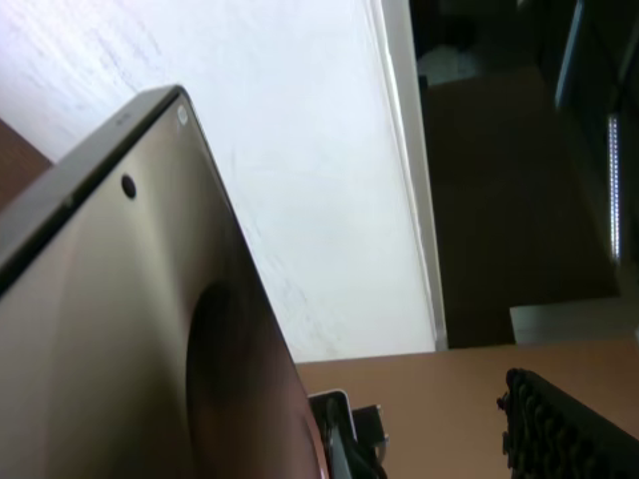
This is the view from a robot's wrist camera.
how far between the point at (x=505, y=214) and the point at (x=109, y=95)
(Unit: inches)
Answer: roughly 42.0 inches
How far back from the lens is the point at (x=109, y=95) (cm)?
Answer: roughly 39.2 centimetres
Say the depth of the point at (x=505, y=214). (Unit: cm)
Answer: roughly 118.7 centimetres
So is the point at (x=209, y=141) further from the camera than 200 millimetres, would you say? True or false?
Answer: true
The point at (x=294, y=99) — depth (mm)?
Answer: roughly 387 millimetres
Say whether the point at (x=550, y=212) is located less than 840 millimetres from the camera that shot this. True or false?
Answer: false
